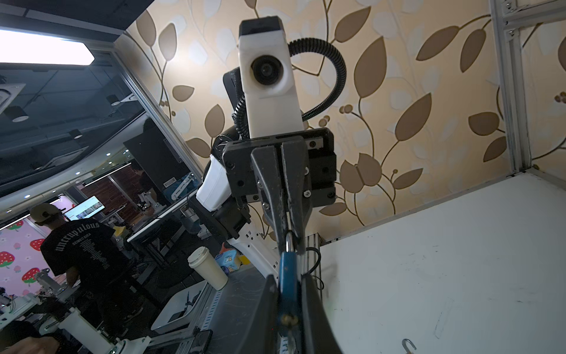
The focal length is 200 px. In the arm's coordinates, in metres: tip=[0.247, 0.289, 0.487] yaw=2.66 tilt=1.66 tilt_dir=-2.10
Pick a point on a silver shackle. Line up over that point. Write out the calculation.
Silver shackle: pixel (289, 242)
Going straight down, the gripper lands at: (288, 285)
Gap right in the image: about 0.004 m
Gap up in the image: about 0.021 m
Image right, in the arm's axes = (cos(yaw), sin(yaw)) = (cos(2.66), sin(2.66)) = (-0.886, 0.463)
Image up, in the arm's axes = (-sin(yaw), cos(yaw)) = (-0.463, -0.886)
Move = gap right * image right + gap up * image up = 0.004 * (-0.886, 0.463) + 0.021 * (-0.463, -0.886) = (-0.013, -0.017) m
Goal = tip + move = (0.247, 0.289) + (-0.013, -0.017) = (0.234, 0.272) m
Distance to move = sqrt((-0.013)^2 + (-0.017)^2) = 0.021 m
Lined up to begin with (within 0.02 m)? 0.021 >= 0.02, so no
